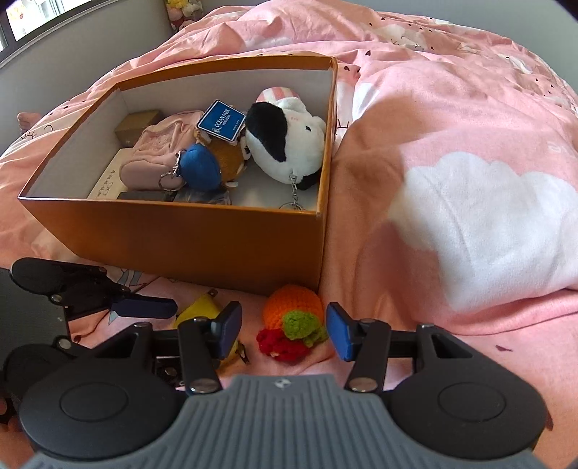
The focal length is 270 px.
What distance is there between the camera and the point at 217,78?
271mm

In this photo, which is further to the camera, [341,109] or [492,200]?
[341,109]

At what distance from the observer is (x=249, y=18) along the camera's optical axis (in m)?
0.51

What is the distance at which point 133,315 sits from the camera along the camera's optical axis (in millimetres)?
178

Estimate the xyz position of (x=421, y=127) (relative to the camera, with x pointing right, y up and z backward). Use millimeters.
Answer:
(131, 111, -219)

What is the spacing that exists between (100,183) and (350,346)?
0.35 metres

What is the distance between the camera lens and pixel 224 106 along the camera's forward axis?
255 mm

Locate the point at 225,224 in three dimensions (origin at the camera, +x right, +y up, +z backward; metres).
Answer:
(-0.031, 0.010, -0.140)

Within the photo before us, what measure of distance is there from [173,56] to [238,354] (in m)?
0.68

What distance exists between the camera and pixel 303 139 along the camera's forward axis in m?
0.23

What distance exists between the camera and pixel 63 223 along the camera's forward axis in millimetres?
186

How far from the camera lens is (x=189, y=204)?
131mm

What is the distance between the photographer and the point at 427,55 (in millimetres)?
417

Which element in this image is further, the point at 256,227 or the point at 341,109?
the point at 341,109

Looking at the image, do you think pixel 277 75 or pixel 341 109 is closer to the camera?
pixel 277 75

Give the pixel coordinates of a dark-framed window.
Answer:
(21,32)

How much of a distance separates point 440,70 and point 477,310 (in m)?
0.27

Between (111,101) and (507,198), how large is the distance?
1.447 feet
